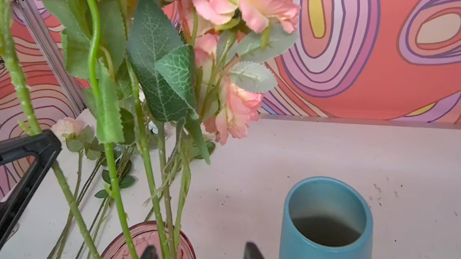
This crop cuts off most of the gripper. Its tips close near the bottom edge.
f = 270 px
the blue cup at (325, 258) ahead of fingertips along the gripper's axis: 0.083 metres.
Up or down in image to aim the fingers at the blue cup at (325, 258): Down.
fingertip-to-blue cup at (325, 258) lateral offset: Right by 0.103 metres.
